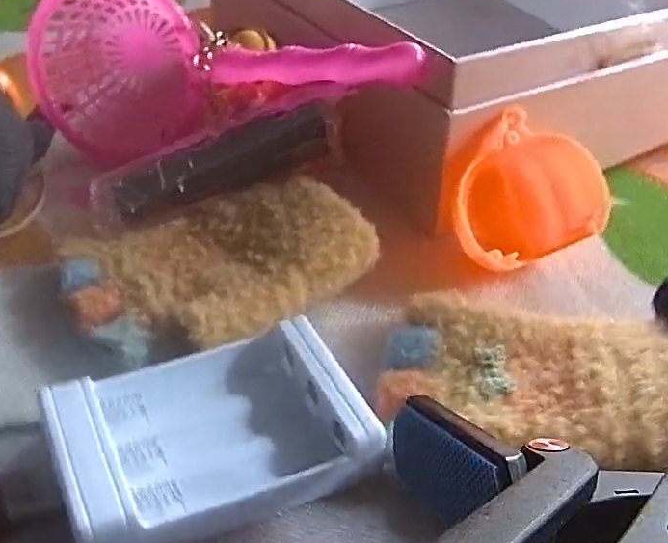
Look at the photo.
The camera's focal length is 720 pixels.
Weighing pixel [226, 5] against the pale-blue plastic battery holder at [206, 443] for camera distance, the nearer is the pale-blue plastic battery holder at [206, 443].
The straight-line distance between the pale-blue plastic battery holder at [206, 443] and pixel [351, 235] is 8.5 cm.
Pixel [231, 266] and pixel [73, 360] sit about 5.5 cm from each other.
